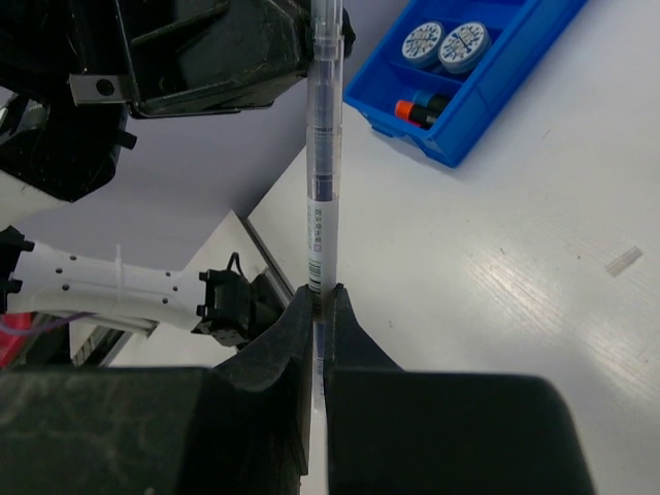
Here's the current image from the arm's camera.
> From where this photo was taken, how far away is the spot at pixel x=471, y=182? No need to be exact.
51 cm
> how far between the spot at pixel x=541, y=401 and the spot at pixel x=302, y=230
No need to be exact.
65 cm
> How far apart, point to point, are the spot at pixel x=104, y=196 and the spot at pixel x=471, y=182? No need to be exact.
59 cm
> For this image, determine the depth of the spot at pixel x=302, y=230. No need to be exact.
68 cm
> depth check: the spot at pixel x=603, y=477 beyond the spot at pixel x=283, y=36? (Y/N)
Y
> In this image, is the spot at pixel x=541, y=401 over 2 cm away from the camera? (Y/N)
Y
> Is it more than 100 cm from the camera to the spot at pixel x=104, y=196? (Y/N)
N
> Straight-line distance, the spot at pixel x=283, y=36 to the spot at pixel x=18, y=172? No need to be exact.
24 cm
